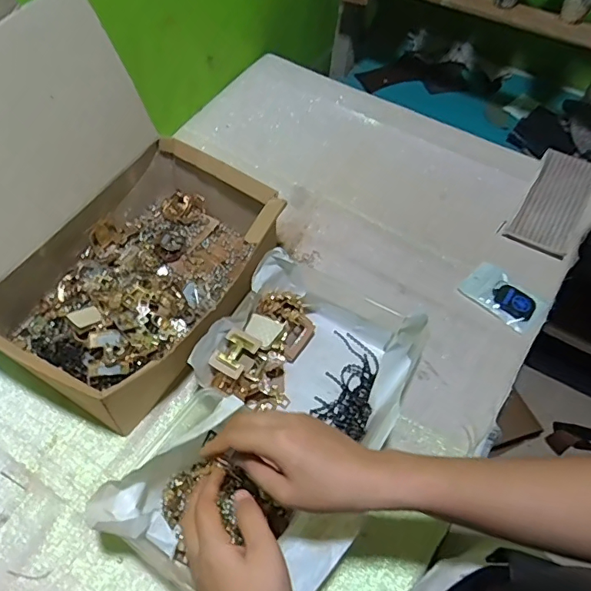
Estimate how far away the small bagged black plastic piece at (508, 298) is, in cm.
64.8
